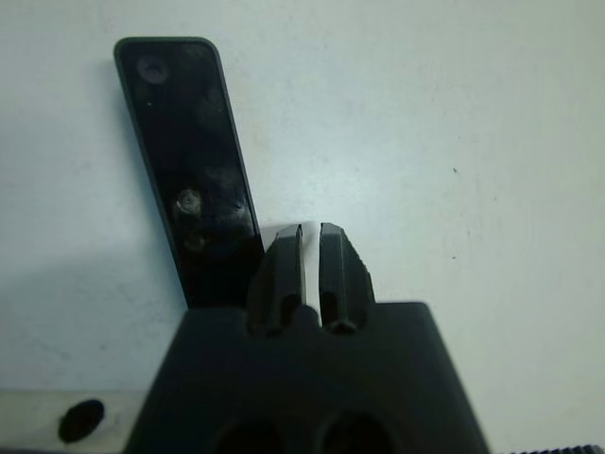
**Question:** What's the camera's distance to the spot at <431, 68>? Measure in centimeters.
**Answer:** 14.4 centimeters

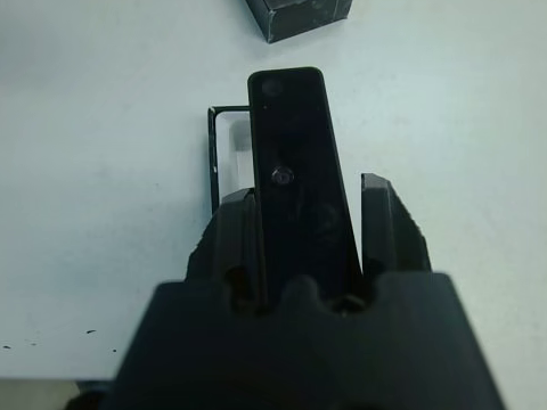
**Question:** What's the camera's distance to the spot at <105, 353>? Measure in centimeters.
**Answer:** 16.6 centimeters

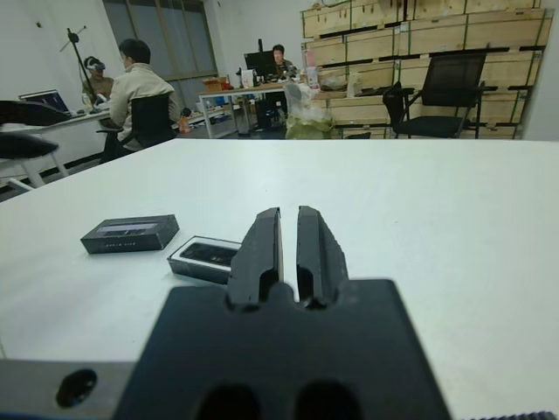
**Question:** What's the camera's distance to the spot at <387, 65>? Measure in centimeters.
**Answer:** 249.1 centimeters

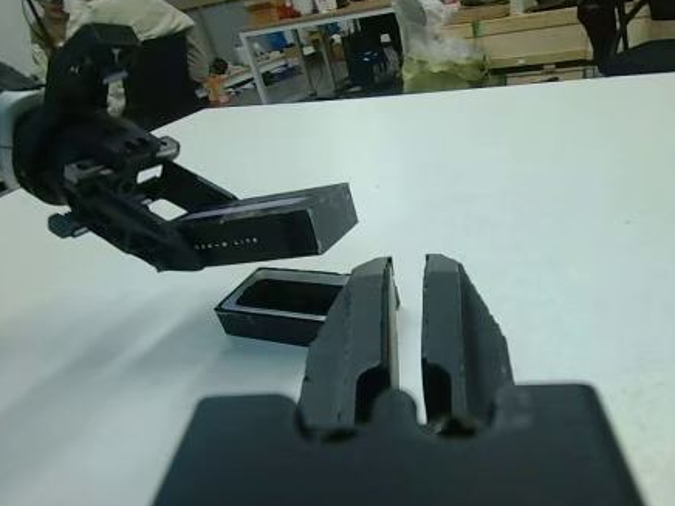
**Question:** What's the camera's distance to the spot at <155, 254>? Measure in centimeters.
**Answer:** 29.9 centimeters

